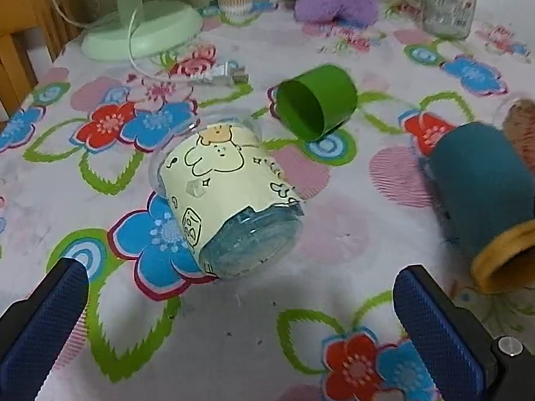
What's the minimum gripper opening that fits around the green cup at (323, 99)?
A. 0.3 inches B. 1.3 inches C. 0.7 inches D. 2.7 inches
D
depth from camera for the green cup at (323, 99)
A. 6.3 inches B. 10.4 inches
B
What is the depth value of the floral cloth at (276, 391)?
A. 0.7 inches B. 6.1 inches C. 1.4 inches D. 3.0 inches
B
